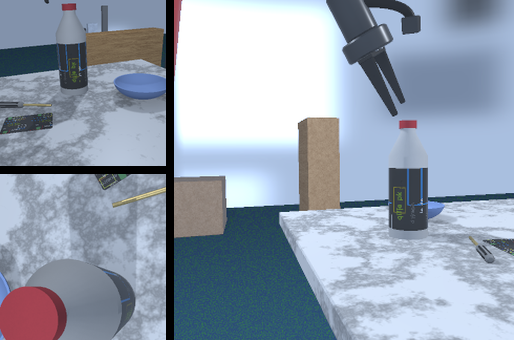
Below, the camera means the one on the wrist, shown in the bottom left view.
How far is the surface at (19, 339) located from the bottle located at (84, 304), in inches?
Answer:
1.7 in
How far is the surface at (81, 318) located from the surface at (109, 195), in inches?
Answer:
7.9 in
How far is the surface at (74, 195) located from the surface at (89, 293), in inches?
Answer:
7.7 in
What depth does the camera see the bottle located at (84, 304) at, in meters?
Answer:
0.158 m
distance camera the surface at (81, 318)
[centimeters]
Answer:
15.5 cm
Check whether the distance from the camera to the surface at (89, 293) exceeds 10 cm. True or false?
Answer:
true
